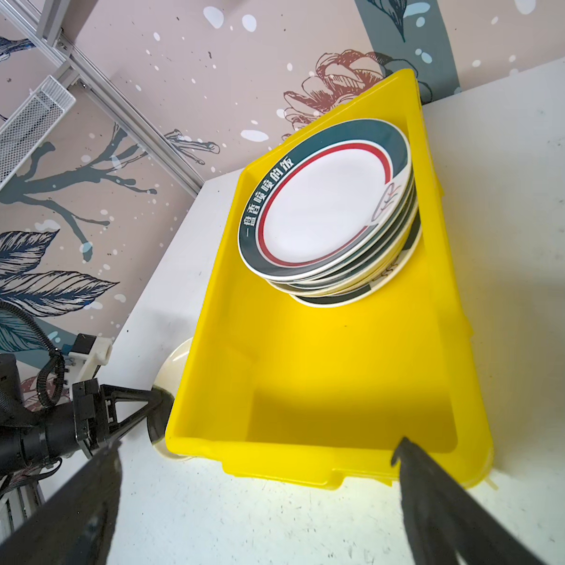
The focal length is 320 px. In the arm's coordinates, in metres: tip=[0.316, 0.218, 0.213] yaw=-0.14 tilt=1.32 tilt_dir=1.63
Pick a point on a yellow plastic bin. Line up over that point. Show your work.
Yellow plastic bin: at (307, 387)
Where the gripper would land: (444, 541)
Gap right in the image: about -0.083 m
Gap up in the image: about 0.125 m
Image right, in the arm's axes = (cos(yaw), sin(yaw)) = (cos(-0.14), sin(-0.14)) = (0.990, -0.140)
Image up, in the arm's axes = (-sin(yaw), cos(yaw)) = (0.140, 0.990)
Move = gap right * image right + gap up * image up = -0.083 * (0.990, -0.140) + 0.125 * (0.140, 0.990) = (-0.065, 0.135) m
Target = tip + move = (0.316, 0.218) + (-0.065, 0.135) = (0.251, 0.353) m
Distance to move = sqrt((-0.065)^2 + 0.135^2) = 0.150 m
Lined up before moving (within 0.02 m)? 0.150 >= 0.02, so no
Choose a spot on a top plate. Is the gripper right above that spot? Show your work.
Top plate: at (323, 201)
Where the gripper would land: (444, 541)
Gap right in the image: about 0.002 m
Gap up in the image: about 0.279 m
Image right, in the arm's axes = (cos(yaw), sin(yaw)) = (cos(-0.14), sin(-0.14)) = (0.990, -0.140)
Image up, in the arm's axes = (-sin(yaw), cos(yaw)) = (0.140, 0.990)
Move = gap right * image right + gap up * image up = 0.002 * (0.990, -0.140) + 0.279 * (0.140, 0.990) = (0.041, 0.276) m
Target = tip + move = (0.316, 0.218) + (0.041, 0.276) = (0.357, 0.494) m
Distance to move = sqrt(0.041^2 + 0.276^2) = 0.279 m
Lined up (within 0.02 m)? 0.279 >= 0.02, so no
